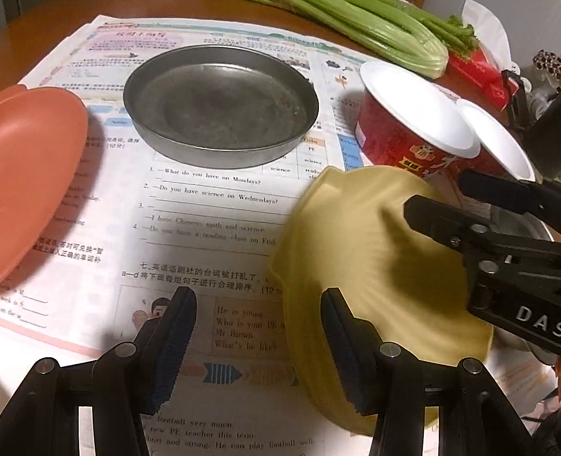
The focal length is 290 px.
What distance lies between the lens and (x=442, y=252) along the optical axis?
0.541 feet

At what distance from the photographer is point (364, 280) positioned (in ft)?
0.50

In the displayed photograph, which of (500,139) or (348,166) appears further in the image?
(500,139)

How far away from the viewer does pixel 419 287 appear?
15.6 centimetres

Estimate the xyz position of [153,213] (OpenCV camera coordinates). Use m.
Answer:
(-0.067, -0.008, 0.143)

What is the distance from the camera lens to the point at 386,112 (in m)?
0.16

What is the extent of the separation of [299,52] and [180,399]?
1.051ft

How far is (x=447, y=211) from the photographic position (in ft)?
0.39

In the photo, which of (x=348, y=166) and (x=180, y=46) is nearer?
(x=348, y=166)

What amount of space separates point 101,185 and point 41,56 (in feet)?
0.75

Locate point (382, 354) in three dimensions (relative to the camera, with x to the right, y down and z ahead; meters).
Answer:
(0.031, 0.037, 0.076)

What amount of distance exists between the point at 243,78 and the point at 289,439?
0.835ft

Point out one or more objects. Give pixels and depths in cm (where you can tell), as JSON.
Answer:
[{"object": "round grey metal pan", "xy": [218, 106], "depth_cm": 19.6}, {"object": "yellow scalloped plastic plate", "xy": [364, 272], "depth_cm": 15.4}, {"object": "round brown wooden table", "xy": [46, 10]}, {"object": "printed worksheet paper", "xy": [196, 221], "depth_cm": 14.7}]

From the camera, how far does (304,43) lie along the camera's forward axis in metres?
0.29

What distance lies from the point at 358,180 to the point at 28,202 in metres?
0.20

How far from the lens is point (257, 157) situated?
163 mm

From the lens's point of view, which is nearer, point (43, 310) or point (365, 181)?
point (43, 310)

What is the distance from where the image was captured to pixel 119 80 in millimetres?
190
